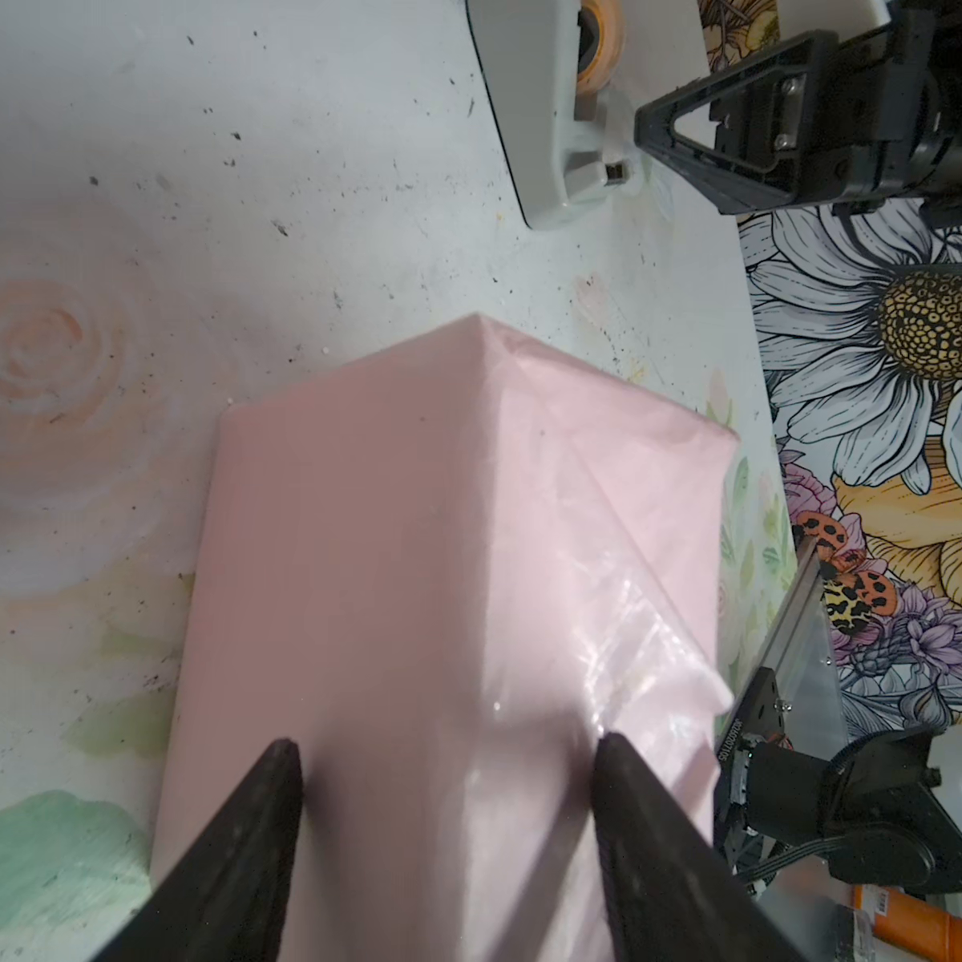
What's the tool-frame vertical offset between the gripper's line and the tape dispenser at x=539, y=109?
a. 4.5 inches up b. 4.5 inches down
a
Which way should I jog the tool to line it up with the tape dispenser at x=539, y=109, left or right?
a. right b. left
a
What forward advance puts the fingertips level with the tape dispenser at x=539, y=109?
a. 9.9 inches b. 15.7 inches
a
